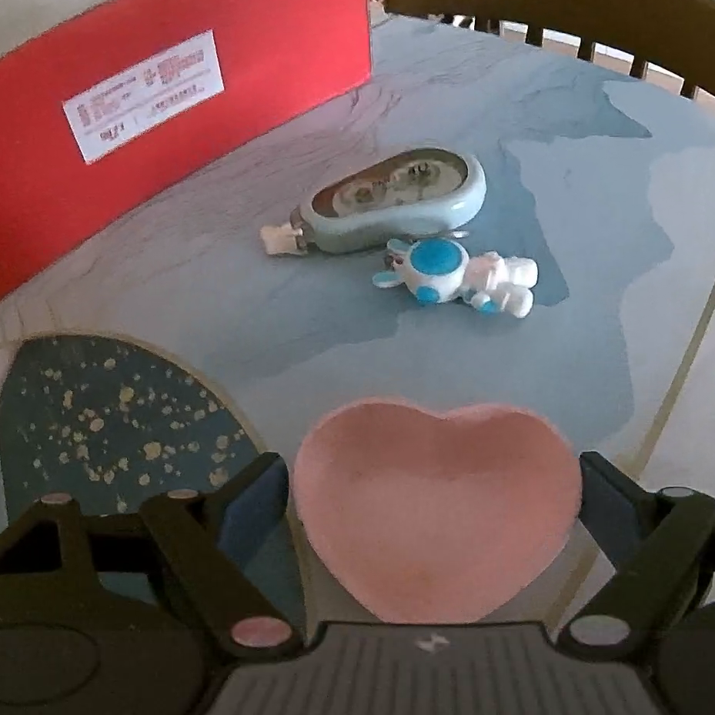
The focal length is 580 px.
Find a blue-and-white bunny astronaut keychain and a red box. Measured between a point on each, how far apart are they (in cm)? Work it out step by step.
Blue-and-white bunny astronaut keychain: pixel (439, 272), depth: about 20.4 cm
Red box: pixel (71, 98), depth: about 20.4 cm
Gap in the image plane: about 18.0 cm
Depth gap = 20.4 - 20.4 = 0.0 cm
Total distance = sqrt(gap in the image plane^2 + depth gap^2) = sqrt(18.0^2 + 0.0^2) = 18.0 cm
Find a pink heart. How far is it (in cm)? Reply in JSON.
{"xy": [435, 515], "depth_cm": 14.6}
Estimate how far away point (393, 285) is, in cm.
22.4
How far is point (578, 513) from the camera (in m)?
0.14
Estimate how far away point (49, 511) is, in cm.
8.2
